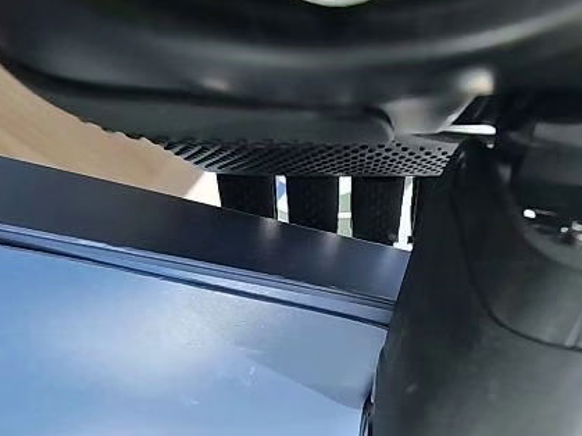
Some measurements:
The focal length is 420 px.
**Find the depth of pixel (63, 425). In cm, please. No need to be exact.**
About 14cm.

**How far is pixel (432, 396) from pixel (63, 425) in cm? No need to be exact.**
Best guess: 12cm.

**I need to know if pixel (77, 295) is closer than 20cm to the camera.**
Yes

**Checking: how far is pixel (432, 396) from my camera right now in cm? No need to be exact.**
About 7cm.

**I want to know how far pixel (52, 311) is from the camera. In cm, please. No need to be exact.**
Approximately 11cm.

**Is pixel (117, 356) at less than 20cm from the camera?**
Yes

**Give the 3D distance separating pixel (413, 67) and pixel (446, 432). In cm, please. No need to be exact.**
They're about 6cm apart.

